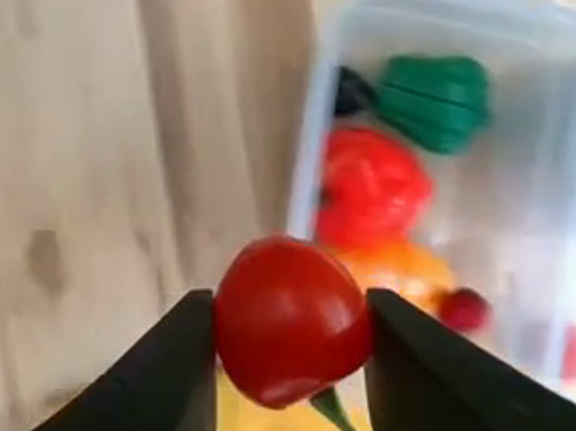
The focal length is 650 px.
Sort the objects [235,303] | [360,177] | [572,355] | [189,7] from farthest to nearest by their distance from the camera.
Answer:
[572,355]
[189,7]
[360,177]
[235,303]

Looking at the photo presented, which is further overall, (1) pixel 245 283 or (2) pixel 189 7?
(2) pixel 189 7

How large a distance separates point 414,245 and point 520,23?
11.2 cm

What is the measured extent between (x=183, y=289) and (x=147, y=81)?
4.20 inches

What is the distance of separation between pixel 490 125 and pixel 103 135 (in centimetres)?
19.6

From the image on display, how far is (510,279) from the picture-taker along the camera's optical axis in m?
0.367

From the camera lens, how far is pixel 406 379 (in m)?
0.083

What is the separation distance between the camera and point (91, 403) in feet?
0.218

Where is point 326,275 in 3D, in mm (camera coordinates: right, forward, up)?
(5, 95, -9)

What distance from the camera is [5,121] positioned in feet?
1.003

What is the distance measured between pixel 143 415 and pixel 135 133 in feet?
0.885

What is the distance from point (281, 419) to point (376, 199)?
0.126m

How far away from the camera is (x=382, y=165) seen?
0.291 meters

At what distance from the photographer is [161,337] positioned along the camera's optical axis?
0.086 metres

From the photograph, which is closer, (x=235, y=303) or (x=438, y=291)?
(x=235, y=303)

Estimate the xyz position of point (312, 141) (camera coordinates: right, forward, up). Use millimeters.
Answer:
(9, 253, 29)

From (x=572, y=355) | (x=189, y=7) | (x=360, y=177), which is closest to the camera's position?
(x=360, y=177)

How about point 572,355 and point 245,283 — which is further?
point 572,355

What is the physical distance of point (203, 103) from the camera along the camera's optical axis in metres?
0.326

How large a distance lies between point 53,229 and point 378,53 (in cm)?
18.1

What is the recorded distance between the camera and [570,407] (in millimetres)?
69

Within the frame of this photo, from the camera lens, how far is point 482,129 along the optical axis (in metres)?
0.323

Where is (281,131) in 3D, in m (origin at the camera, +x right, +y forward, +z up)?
(-0.004, 0.336, 0.043)
